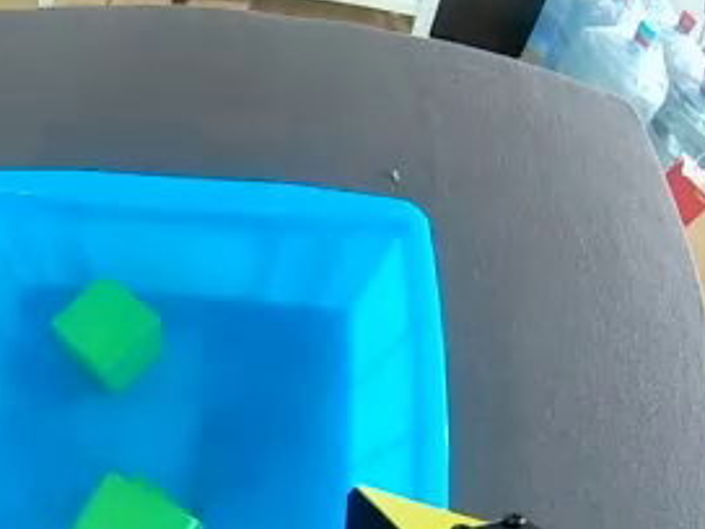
true distance the spot at pixel (340, 86) to the spot at pixel (154, 250) = 17.4 centimeters
the spot at pixel (257, 226) to the spot at pixel (268, 294) dist = 4.6 centimeters
the spot at pixel (154, 250) z distance from camera = 19.3 centimeters
the spot at pixel (423, 50) distance from viewpoint = 35.5 centimeters
camera distance difference the spot at pixel (491, 286) vs the spot at pixel (268, 294) = 4.6 centimeters
the spot at pixel (257, 226) distance from viewpoint = 18.6 centimeters
closer to viewer the spot at pixel (340, 86) vs the spot at pixel (343, 263) = the spot at pixel (343, 263)
